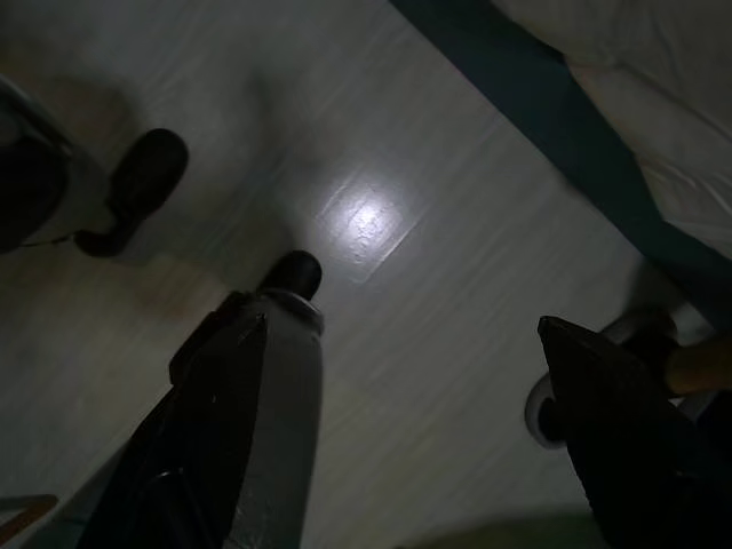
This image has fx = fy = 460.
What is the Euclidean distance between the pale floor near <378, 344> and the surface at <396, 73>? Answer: 14.2 inches
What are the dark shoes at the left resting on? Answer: The pale floor.
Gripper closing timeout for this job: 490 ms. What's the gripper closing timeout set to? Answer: 490 ms
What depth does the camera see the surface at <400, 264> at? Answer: 24.8 inches
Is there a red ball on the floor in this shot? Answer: No, none in view.
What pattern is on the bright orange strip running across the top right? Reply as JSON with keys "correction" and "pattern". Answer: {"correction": "the strip is dark green/teal, not bright orange", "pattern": "none visible, looks plain"}
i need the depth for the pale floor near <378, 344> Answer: 25.7 inches
